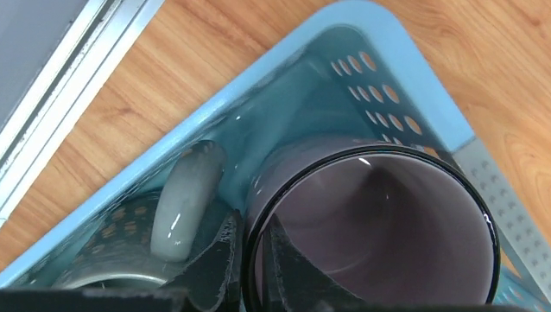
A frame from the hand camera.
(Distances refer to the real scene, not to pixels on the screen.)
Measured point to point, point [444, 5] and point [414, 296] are 0.148m apart.
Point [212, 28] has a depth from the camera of 0.199m.
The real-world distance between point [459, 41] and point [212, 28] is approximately 0.131m.
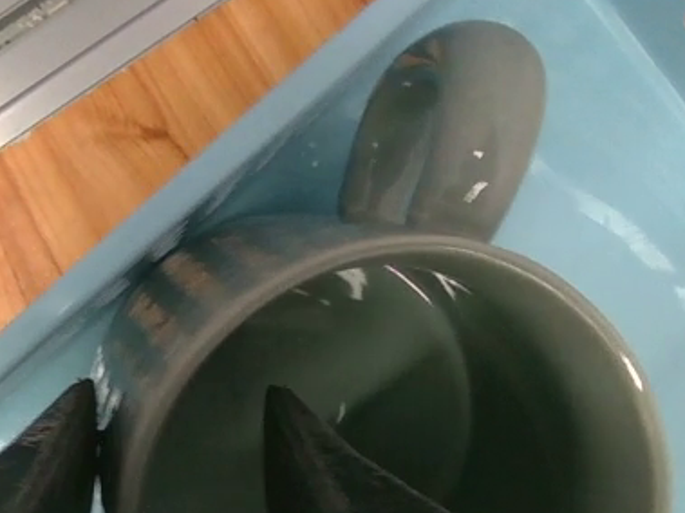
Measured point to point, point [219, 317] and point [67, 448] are 0.029m apart.
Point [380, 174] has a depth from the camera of 0.185m.
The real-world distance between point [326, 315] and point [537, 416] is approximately 0.047m.
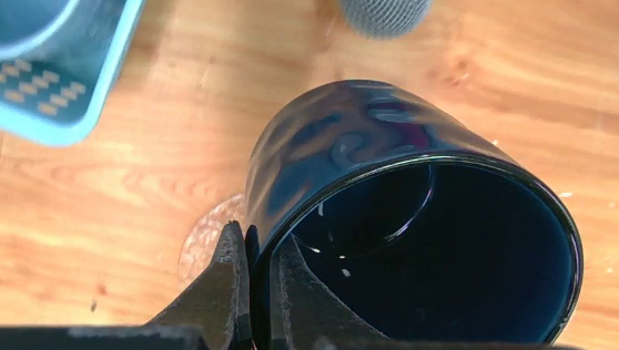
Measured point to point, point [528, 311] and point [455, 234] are 0.040m apart.
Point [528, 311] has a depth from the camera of 0.146m.
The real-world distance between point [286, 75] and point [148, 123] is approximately 0.088m.
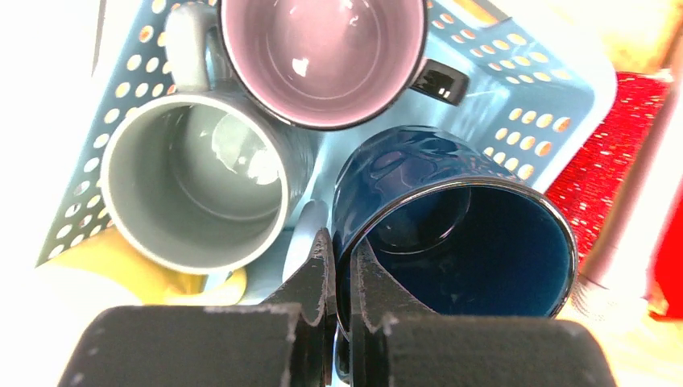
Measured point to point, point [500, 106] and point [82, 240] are 0.276m apart.
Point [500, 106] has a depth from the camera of 0.239m.
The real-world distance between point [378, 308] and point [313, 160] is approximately 0.184m.
